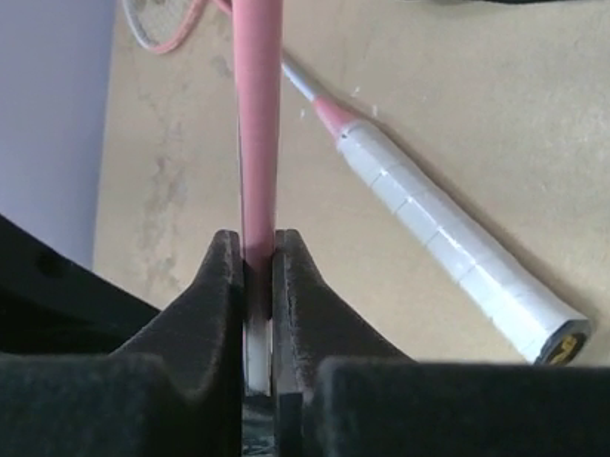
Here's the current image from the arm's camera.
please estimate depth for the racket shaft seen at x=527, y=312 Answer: 25.4 centimeters
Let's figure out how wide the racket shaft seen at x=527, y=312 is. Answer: 2.5 centimeters
